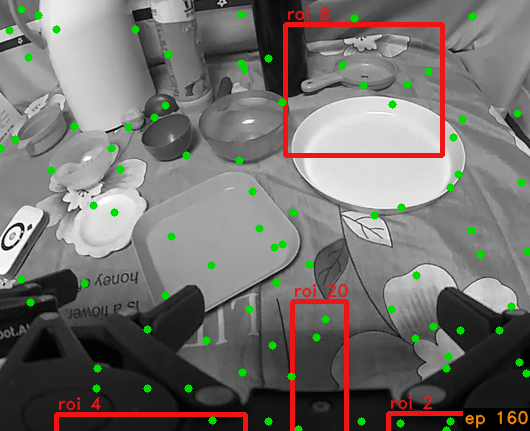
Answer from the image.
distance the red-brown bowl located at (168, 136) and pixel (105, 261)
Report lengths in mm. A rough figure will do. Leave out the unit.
179

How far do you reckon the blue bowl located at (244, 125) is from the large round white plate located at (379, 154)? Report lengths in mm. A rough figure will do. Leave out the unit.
176

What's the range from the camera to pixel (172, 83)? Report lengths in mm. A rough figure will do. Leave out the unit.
460

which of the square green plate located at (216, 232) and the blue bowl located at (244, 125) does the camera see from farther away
blue bowl

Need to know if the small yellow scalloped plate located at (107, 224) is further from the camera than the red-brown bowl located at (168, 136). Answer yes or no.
no

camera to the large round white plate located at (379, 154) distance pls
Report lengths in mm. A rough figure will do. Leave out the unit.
381

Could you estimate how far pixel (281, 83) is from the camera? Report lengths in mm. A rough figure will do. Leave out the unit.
475

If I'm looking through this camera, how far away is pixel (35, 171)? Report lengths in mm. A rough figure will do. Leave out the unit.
479

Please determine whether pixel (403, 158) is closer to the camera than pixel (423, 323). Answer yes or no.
no

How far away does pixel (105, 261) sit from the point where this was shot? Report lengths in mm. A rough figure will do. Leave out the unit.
347

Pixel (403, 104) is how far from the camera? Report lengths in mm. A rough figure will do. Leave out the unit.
409

